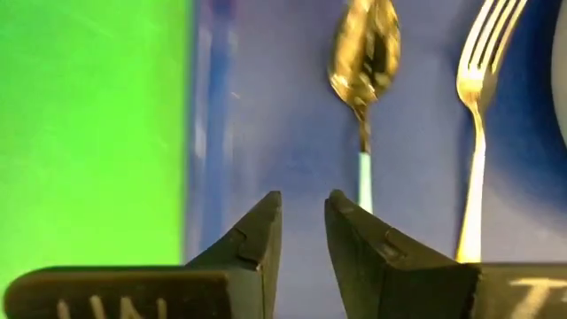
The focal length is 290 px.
[request] Would the fork located at (476, 80) need to be moved right to sit directly in line with the unmoving gripper?
(A) No
(B) Yes
[reply] (A)
[request] Would the gripper fingertips be able to reach the spoon located at (363, 54) by moving at most 6 centimeters in a straight line?
(A) Yes
(B) No
[reply] (B)
[request] Which vertical direction in the image leads the gripper away from the fork located at (476, 80)?
(A) up
(B) down
[reply] (B)
